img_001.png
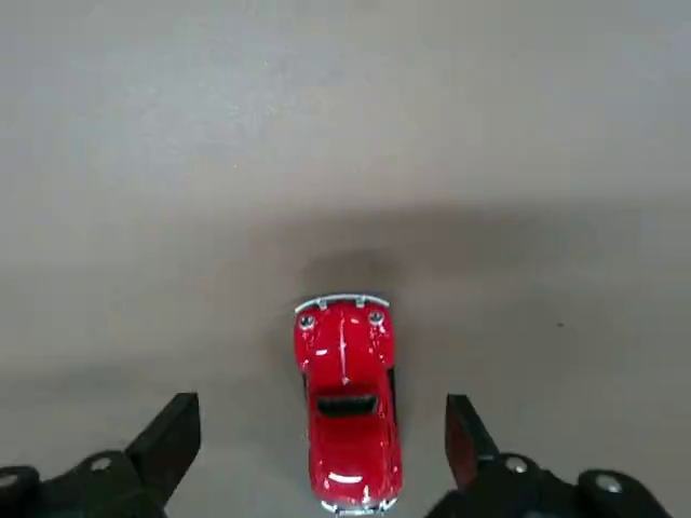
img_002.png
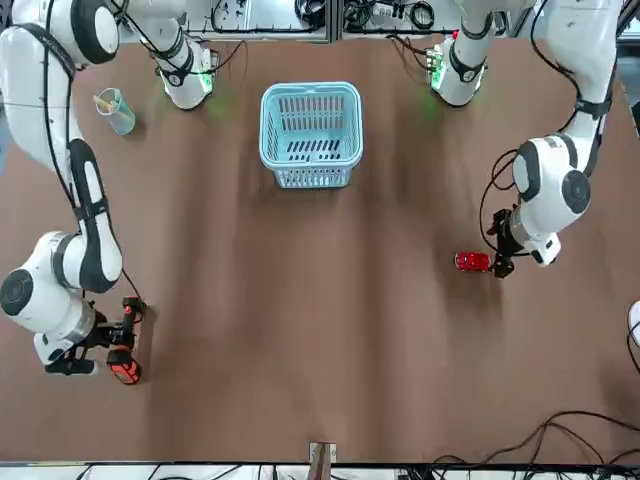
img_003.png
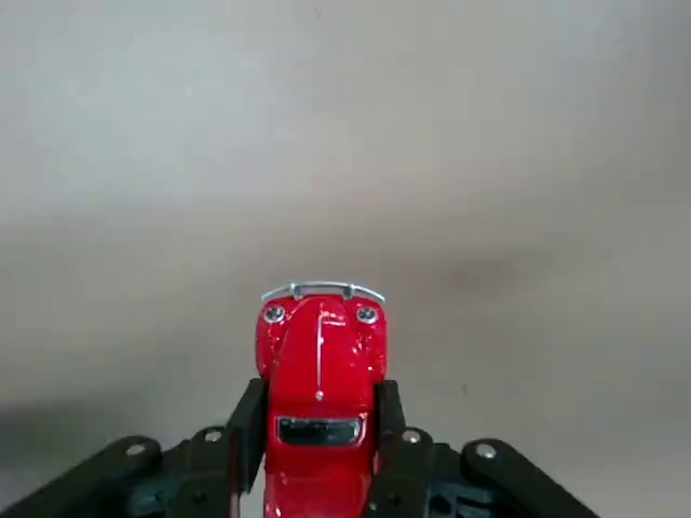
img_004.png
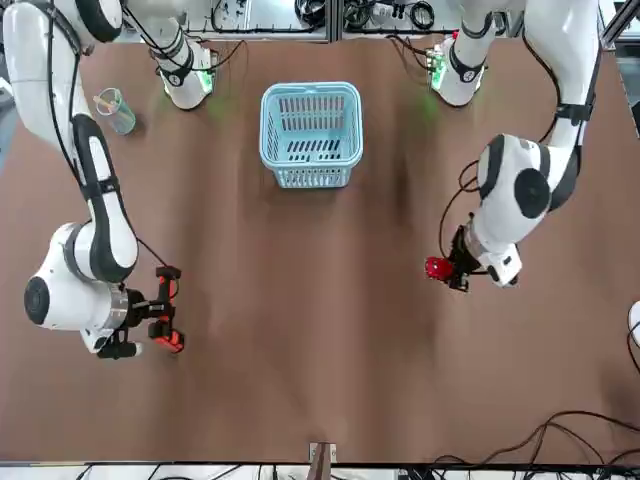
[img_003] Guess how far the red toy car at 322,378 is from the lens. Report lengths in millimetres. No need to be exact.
134
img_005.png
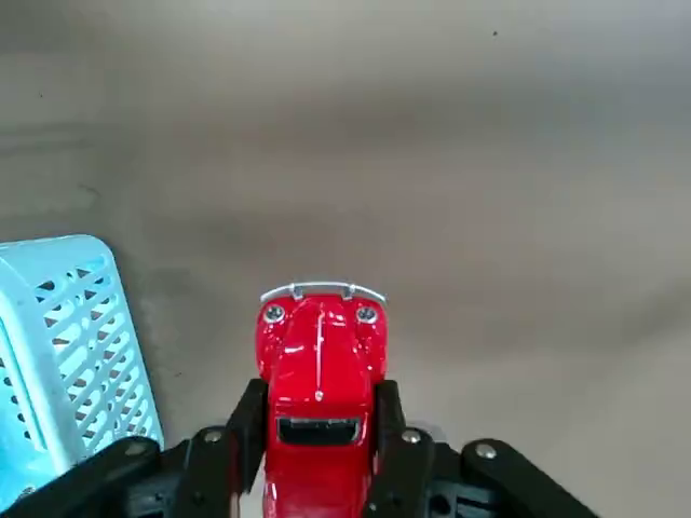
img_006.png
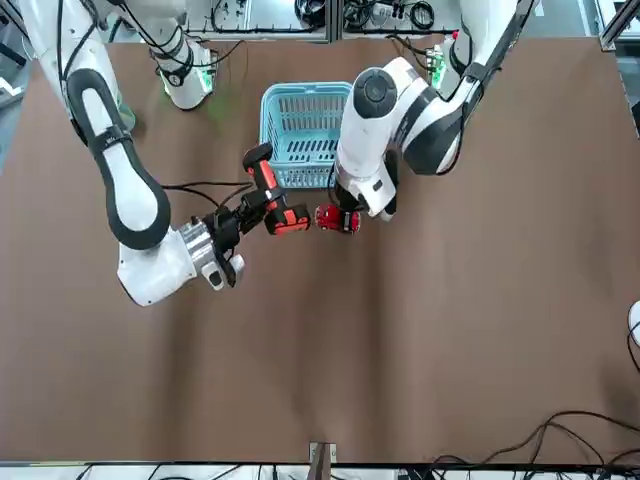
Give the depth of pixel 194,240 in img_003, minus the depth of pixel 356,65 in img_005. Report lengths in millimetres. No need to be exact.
-62
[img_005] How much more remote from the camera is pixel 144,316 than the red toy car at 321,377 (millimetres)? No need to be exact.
288
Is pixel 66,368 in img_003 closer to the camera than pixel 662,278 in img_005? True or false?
true
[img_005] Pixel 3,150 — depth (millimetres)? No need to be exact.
375
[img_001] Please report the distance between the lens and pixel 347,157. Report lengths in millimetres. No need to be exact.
187
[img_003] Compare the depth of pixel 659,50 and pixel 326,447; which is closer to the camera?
pixel 326,447
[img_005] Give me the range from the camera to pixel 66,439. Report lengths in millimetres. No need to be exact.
263
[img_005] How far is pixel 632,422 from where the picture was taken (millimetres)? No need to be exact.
478
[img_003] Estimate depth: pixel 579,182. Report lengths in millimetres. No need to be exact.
308
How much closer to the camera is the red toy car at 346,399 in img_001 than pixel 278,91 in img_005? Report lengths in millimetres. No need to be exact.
195
